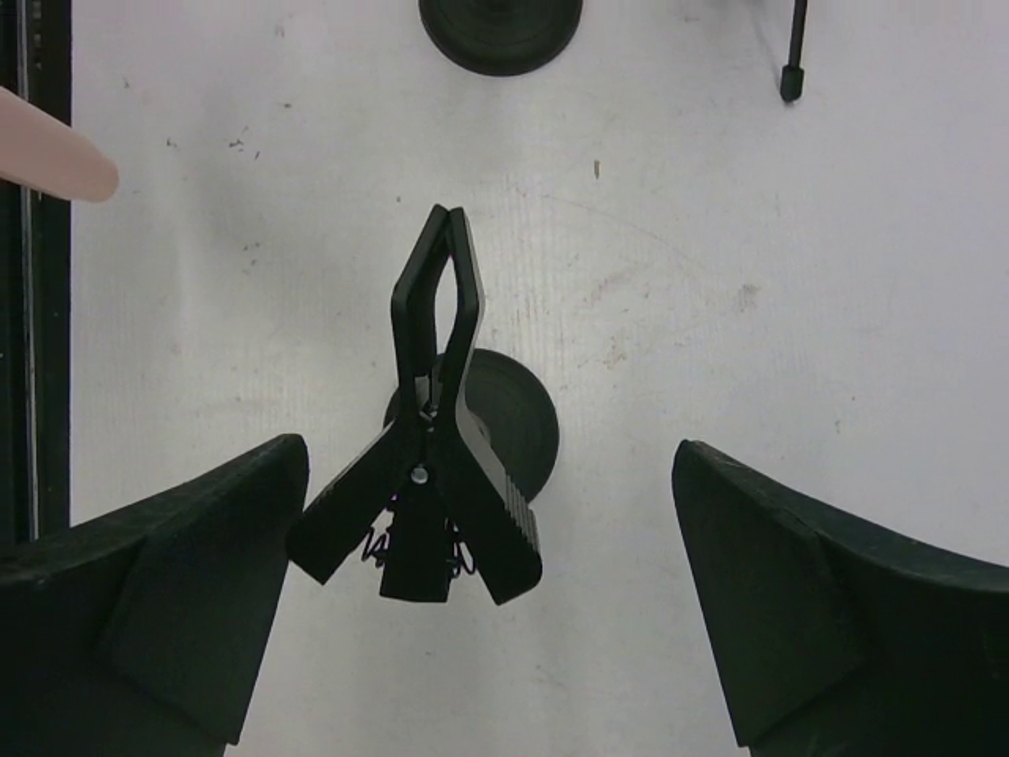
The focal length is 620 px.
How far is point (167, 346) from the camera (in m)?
0.39
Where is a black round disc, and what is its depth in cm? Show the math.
Location: (495, 38)
Edge pixels: (431, 37), (571, 37)
Size in pixels = 571 − 431 = 140 px
Physical size ≈ 9.3 cm
Depth = focal length × physical size ÷ size in pixels = 620 × 9.3 ÷ 140 = 41.2 cm
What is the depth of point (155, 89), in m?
0.41
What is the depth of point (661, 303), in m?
0.40
